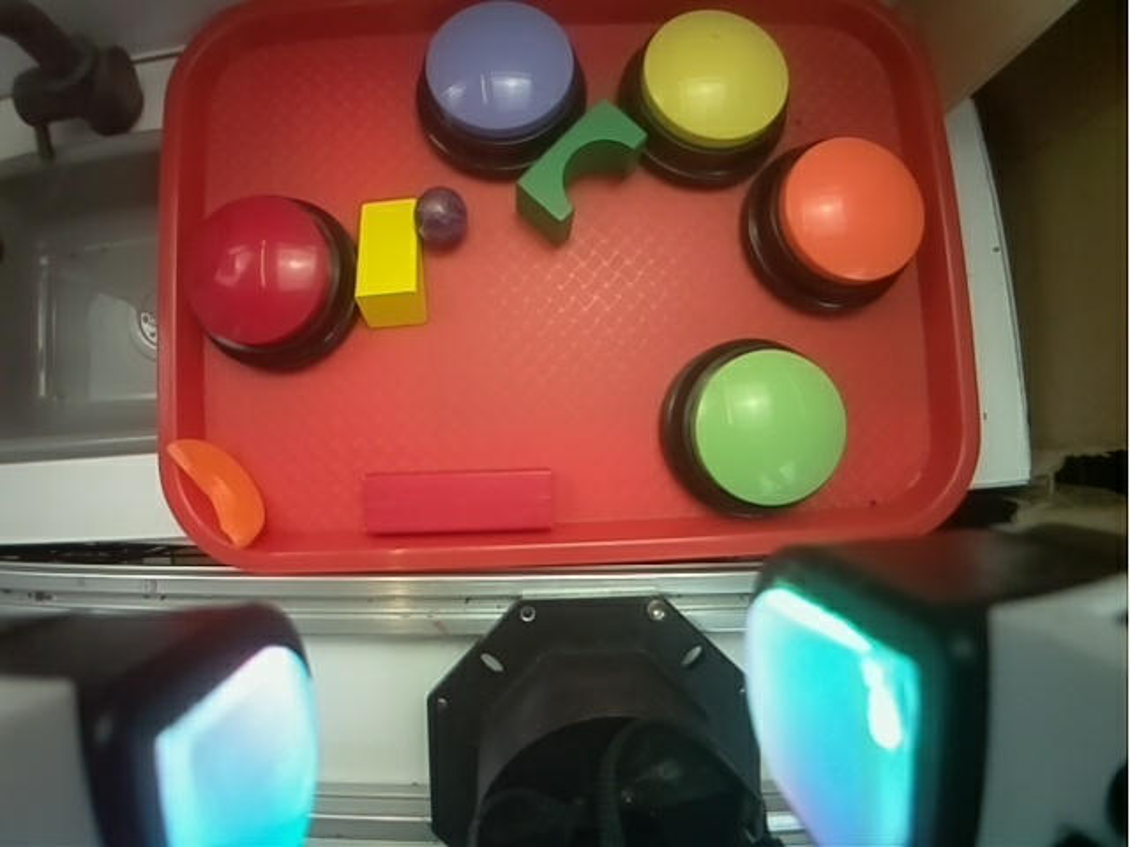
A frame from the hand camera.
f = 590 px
Does the small dark-purple marbled ball measure more than 0.01 metres in width? Yes.
Hey, can you tell me if the yellow block at (391, 262) is narrower than 0.019 metres? No.
For the purple button at (500, 78) to reach the location of the red bar at (458, 502), what distances along the camera's left/right, up/down and forward/back are needed? [m] 0.021 to the left, then 0.199 down, then 0.015 forward
Ignoring horizontal offset, is the red button at (262, 277) down or up from the purple button at (500, 78) in the frame? down
In the photo, does the green notched block at (578, 166) lie right or left of the red button at (262, 277)? right
where is the yellow block at (391, 262) relative to the red button at (262, 277) in camera left/right, up/down, forward/back terms? [m] 0.059 to the right, then 0.009 up, then 0.008 forward
Considering the location of the purple button at (500, 78), what displacement along the camera's left/right, up/down and forward/back would the red tray at (583, 336) need to reach it? [m] 0.041 to the left, then 0.117 up, then 0.029 back
